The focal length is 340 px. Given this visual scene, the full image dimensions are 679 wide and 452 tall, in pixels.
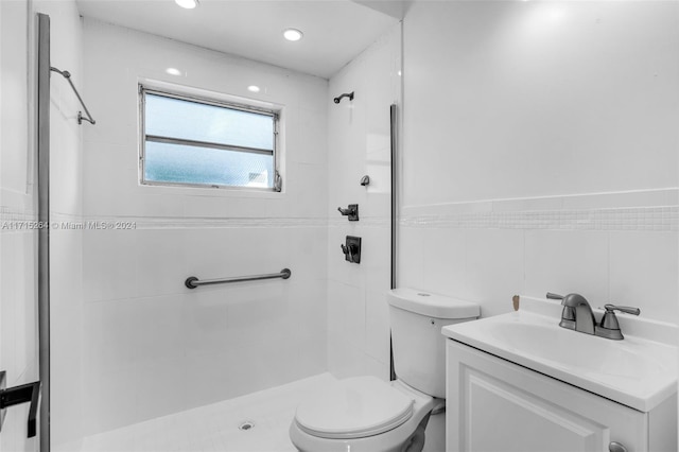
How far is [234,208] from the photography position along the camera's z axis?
2.15 metres

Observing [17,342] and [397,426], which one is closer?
[17,342]

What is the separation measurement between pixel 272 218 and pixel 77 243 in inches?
40.6

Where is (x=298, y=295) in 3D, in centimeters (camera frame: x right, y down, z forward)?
(-28, 48, 238)

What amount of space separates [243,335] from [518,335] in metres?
1.63

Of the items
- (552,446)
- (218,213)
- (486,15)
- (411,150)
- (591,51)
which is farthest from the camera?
(218,213)

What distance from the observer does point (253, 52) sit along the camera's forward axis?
2.11 m

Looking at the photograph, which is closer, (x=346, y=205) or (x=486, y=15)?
(x=486, y=15)

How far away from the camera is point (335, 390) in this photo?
1.42 meters

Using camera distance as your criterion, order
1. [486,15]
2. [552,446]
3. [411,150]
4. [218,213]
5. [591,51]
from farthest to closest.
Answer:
[218,213], [411,150], [486,15], [591,51], [552,446]

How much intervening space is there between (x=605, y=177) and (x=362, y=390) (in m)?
1.15

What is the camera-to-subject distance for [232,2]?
1650 mm

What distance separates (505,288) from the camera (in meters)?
1.31

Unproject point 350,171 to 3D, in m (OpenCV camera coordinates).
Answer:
(0.07, -0.35, 2.24)

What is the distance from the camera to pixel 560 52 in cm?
115

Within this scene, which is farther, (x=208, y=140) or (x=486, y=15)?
(x=208, y=140)

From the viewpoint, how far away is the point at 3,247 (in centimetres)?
78

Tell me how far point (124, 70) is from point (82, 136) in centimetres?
42

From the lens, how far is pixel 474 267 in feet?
4.69

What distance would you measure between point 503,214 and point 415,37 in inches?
40.9

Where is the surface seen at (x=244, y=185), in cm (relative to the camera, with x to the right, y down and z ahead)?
(-62, -27, 226)

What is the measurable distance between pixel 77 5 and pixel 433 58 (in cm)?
173

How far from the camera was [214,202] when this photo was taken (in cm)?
209
